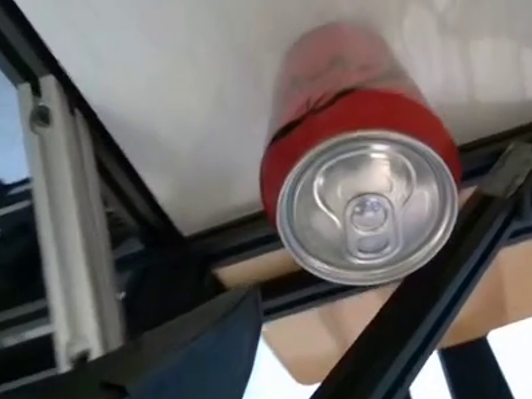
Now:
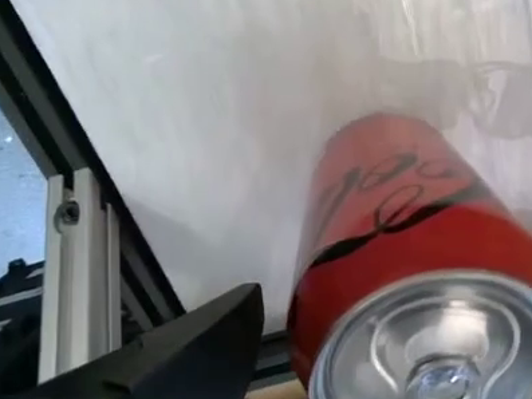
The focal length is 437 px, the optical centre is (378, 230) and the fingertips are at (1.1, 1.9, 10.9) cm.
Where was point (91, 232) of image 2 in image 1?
[65, 135]
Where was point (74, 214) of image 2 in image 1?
[46, 118]
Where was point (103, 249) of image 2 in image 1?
[79, 151]
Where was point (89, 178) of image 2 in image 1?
[54, 85]
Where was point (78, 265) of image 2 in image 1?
[59, 167]
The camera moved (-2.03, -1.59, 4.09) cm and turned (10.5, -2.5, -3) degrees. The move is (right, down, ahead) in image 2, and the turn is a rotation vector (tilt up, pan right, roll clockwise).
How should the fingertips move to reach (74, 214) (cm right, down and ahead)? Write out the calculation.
Same point in image 1: (46, 118)
Lens distortion: small, but the shift is too small to rely on once the turn is undone
Depth ≈ 18.8 cm
Right of the camera = (x − centre x) × depth ÷ focal length = (74 − 378) × 18.8 ÷ 437 = -13.1 cm
Down from the camera = (y − centre y) × depth ÷ focal length = (214 − 230) × 18.8 ÷ 437 = -0.7 cm
From the fingertips = (right, down, depth) − fingertips = (-13.1, -0.7, 18.8) − (1.1, 1.9, 10.9) = (-14.2, -2.6, 7.9) cm
Would the fingertips close on that exact spot? no
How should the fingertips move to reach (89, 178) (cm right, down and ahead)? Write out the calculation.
Same point in image 1: (54, 85)
Lens distortion: small, but the shift is too small to rely on once the turn is undone
Depth ≈ 18.9 cm
Right of the camera ≈ -12.7 cm
Down from the camera ≈ -2.3 cm
From the fingertips = (right, down, depth) − fingertips = (-12.7, -2.3, 18.9) − (1.1, 1.9, 10.9) = (-13.8, -4.2, 8.0) cm
Would the fingertips close on that exact spot? no
